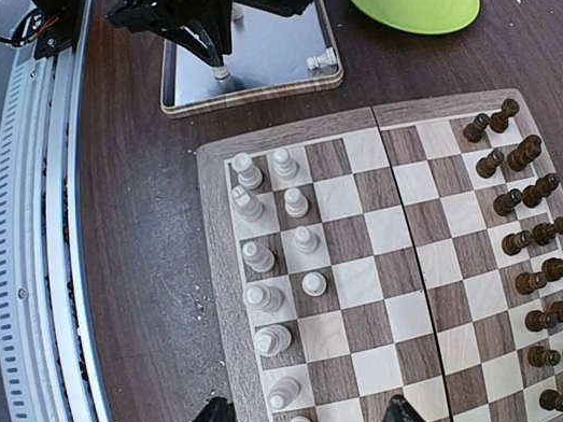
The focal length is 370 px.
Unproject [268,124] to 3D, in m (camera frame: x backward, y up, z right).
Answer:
(-0.310, 0.075, -0.011)

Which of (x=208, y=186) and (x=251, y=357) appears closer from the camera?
(x=251, y=357)

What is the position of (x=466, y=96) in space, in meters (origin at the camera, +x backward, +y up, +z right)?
(-0.269, 0.097, 0.154)

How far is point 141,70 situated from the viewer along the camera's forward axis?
0.350 metres

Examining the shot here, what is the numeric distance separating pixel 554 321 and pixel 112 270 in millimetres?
342

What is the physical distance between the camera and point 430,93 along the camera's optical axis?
30.1 cm

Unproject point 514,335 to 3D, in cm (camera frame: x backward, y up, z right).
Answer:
(-21.1, -8.8, 16.3)

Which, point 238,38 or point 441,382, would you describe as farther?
point 238,38

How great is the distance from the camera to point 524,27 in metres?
0.315

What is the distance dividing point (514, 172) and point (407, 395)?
0.186 meters

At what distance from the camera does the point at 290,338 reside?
23.1cm

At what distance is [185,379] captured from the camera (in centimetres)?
25.6

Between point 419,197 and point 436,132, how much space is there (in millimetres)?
57

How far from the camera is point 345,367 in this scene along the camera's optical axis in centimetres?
22.3

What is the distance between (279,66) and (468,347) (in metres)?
0.284

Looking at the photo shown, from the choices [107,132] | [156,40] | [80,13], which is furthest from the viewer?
[80,13]

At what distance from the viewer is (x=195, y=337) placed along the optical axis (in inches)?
10.43

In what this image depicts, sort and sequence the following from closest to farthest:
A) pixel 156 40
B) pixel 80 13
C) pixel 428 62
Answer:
pixel 428 62 < pixel 156 40 < pixel 80 13

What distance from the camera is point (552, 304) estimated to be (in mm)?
213

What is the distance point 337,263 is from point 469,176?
121 millimetres

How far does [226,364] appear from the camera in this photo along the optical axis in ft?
0.766

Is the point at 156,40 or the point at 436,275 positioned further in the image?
the point at 156,40

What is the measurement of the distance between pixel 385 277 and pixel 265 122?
16.5cm
